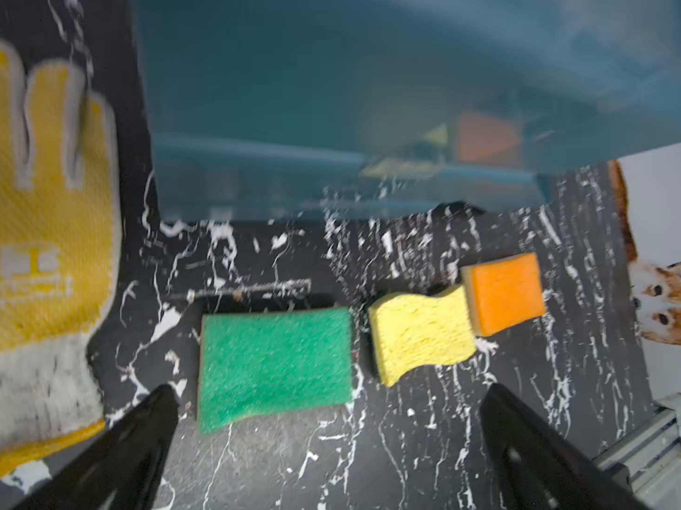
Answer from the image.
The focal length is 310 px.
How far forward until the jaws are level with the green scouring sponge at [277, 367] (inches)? 3.8in.
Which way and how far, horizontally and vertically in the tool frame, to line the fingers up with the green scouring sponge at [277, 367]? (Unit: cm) Go 3.9cm left and 10.3cm down.
